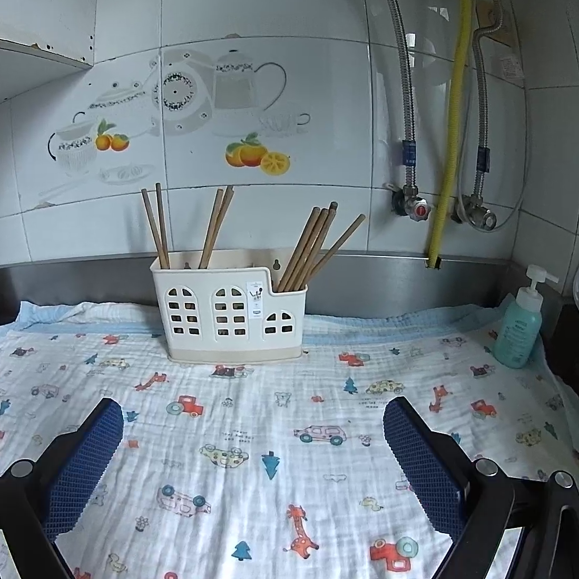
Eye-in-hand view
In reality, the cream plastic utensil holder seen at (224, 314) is 0.19m wide.
